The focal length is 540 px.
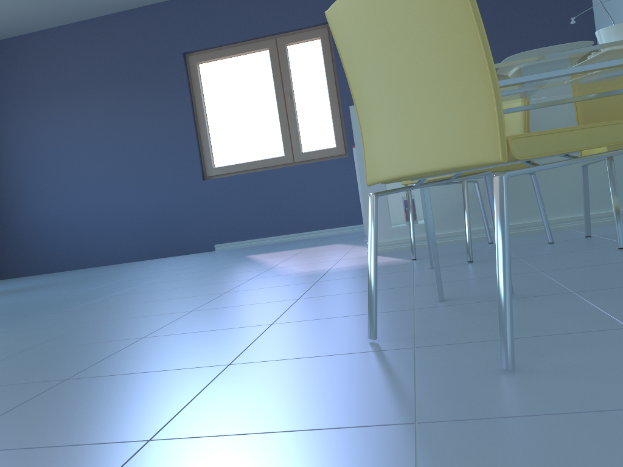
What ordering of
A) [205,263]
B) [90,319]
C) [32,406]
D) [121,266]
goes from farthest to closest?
[121,266], [205,263], [90,319], [32,406]

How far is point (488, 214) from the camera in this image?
2.78m

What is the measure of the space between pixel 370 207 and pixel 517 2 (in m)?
4.38

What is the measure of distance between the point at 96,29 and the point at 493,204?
524cm

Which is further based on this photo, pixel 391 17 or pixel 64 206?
pixel 64 206

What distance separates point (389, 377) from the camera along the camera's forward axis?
0.91 metres

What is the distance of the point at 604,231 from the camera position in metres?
2.41

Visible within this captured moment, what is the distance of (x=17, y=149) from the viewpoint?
18.7 feet

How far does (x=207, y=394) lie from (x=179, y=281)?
2064 millimetres

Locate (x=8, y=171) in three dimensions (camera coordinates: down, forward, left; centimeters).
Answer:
(-66, 575, 323)

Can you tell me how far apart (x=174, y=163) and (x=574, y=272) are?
14.6 feet

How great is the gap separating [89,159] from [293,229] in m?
2.27

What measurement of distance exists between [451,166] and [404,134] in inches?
5.1

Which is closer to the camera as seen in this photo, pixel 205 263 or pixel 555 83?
pixel 555 83

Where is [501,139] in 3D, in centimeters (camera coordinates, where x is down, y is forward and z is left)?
(-15, 86, -30)

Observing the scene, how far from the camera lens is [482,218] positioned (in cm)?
259

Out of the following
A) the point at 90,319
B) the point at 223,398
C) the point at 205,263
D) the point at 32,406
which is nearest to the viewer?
the point at 223,398

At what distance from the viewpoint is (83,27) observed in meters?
5.47

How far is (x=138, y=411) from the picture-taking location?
925mm

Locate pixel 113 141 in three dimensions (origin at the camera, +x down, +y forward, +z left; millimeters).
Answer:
(-934, 5505, 2021)

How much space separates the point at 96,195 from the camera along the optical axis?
5.59 metres

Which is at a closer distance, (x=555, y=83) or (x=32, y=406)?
(x=32, y=406)

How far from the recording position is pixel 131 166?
5.49 meters
